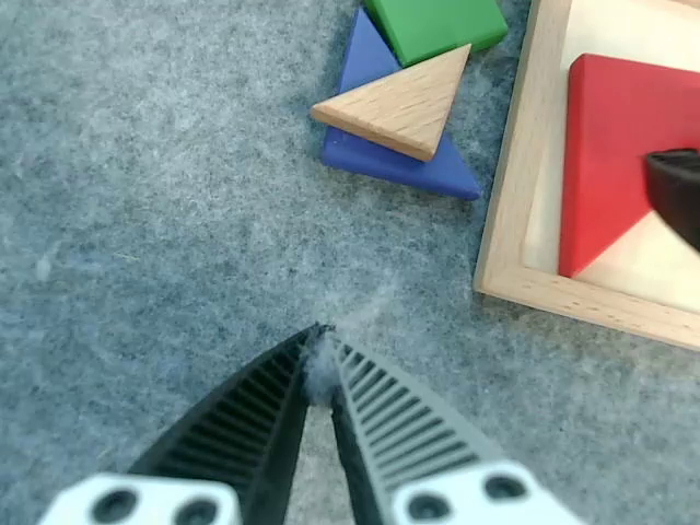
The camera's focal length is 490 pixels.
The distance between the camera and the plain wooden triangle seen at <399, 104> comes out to 13 cm.
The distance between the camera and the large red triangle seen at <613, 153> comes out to 14 cm.
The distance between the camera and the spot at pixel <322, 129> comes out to 15 cm.
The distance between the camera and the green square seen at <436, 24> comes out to 15 cm.
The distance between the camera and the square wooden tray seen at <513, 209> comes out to 14 cm.
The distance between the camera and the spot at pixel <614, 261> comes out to 15 cm.
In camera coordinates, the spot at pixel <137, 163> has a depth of 14 cm.
